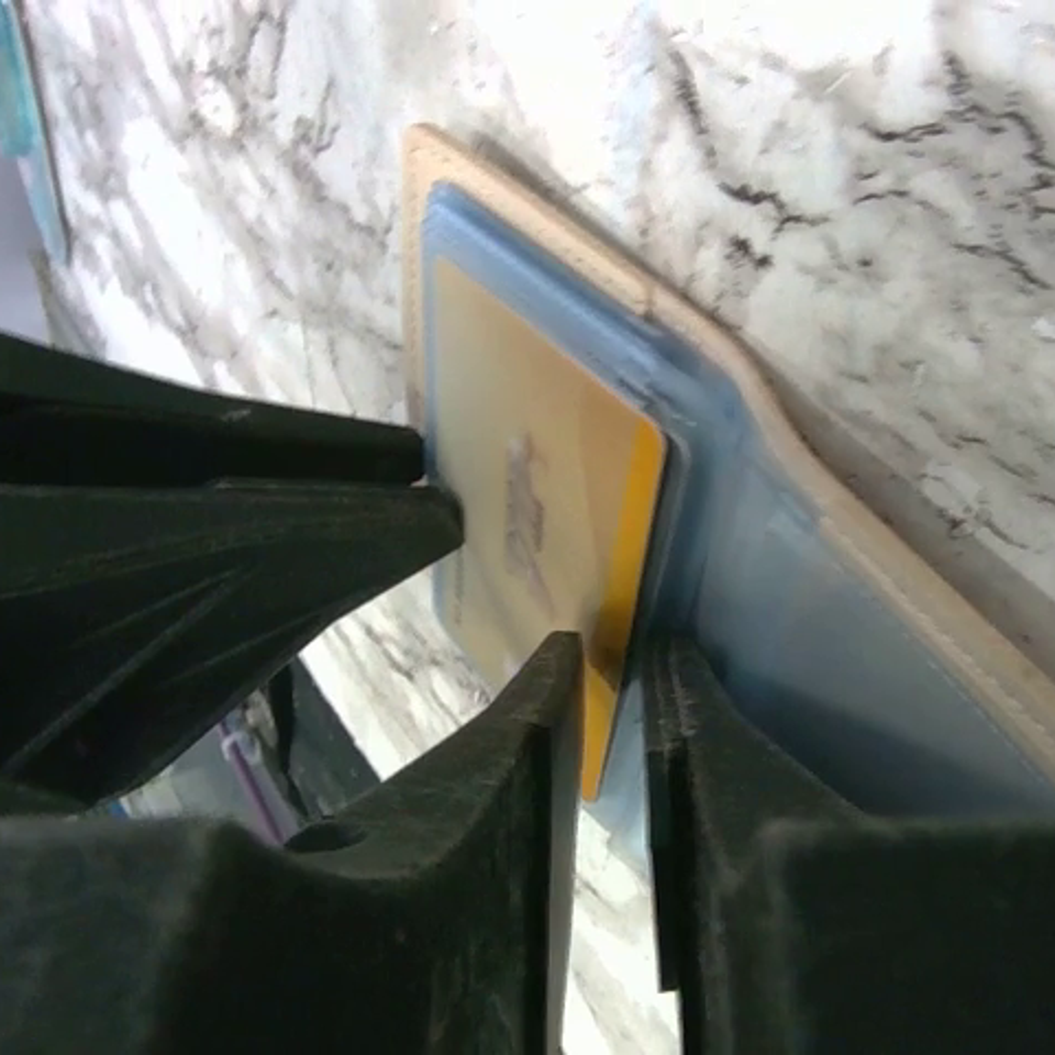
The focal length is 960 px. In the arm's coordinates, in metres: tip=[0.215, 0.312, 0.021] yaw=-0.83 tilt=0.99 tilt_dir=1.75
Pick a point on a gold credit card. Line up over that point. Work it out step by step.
Gold credit card: pixel (546, 449)
Going straight down, the gripper lands at: (616, 651)
Gap right in the image ≈ -0.015 m
Gap up in the image ≈ 0.029 m
Image right, in the arm's axes = (cos(yaw), sin(yaw)) = (cos(-0.83), sin(-0.83)) = (0.675, -0.738)
Image up, in the arm's axes = (-sin(yaw), cos(yaw)) = (0.738, 0.675)
Move = gap right * image right + gap up * image up = -0.015 * (0.675, -0.738) + 0.029 * (0.738, 0.675) = (0.011, 0.031) m
New position = tip + move = (0.215, 0.312) + (0.011, 0.031) = (0.226, 0.343) m
Length of the move = sqrt(0.011^2 + 0.031^2) = 0.033 m
Lined up to begin with (within 0.02 m)? 0.033 >= 0.02, so no
